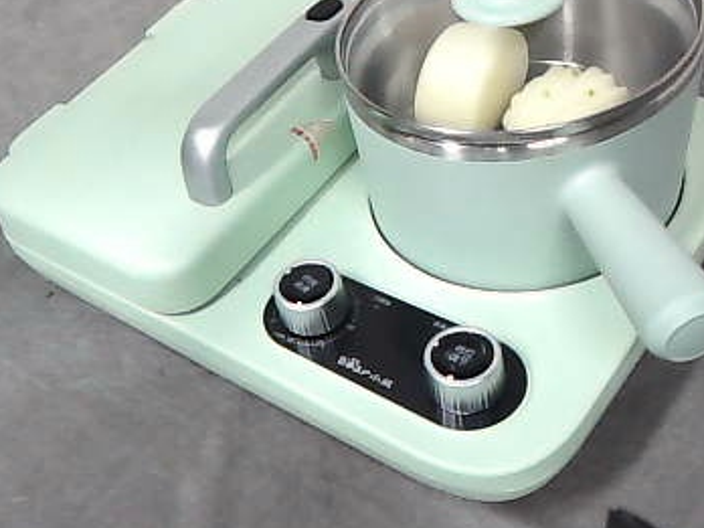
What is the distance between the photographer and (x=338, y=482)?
0.437 meters

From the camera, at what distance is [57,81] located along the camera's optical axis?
72.5cm

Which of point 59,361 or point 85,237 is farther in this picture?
point 59,361

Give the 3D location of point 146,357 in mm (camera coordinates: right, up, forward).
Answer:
(-117, -53, 512)

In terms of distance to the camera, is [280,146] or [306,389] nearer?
[306,389]

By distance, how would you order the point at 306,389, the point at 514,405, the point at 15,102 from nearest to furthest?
the point at 514,405 → the point at 306,389 → the point at 15,102

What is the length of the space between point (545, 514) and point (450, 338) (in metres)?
0.092

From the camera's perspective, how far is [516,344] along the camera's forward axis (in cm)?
41.0

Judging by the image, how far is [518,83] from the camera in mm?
444

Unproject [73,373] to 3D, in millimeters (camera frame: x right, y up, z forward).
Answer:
(-160, -63, 513)

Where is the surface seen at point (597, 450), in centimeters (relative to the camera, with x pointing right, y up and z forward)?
(11.3, -8.7, 42.8)

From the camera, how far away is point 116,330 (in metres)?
0.530

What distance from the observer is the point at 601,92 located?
1.354 ft

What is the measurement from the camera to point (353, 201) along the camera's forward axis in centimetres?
49.1

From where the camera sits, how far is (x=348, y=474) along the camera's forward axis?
44.0cm

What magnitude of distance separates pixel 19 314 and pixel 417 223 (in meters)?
0.273

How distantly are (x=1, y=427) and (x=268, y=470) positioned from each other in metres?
0.162

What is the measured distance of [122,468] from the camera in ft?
1.521

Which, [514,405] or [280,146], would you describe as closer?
[514,405]

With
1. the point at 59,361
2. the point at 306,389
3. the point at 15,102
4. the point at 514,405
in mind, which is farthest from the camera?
the point at 15,102

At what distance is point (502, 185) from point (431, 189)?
0.107ft

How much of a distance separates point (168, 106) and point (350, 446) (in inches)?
9.00

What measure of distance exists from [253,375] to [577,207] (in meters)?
0.165
